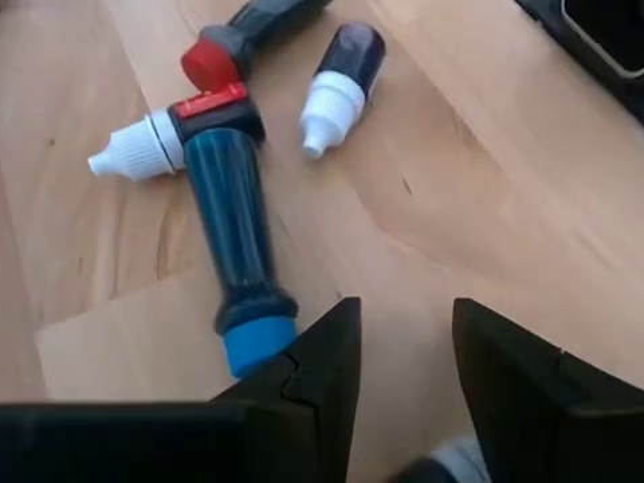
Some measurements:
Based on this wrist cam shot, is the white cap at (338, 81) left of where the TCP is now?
yes
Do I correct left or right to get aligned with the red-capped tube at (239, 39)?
left
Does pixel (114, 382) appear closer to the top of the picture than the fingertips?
no
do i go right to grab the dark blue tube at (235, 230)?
no
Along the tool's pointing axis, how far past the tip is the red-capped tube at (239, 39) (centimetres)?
4.8
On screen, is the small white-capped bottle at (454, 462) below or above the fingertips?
below
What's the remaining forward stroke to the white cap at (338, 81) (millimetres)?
36
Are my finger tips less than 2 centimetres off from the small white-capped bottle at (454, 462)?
no
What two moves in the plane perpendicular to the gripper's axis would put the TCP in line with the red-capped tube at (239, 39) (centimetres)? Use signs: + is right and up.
[-5.0, 6.9]
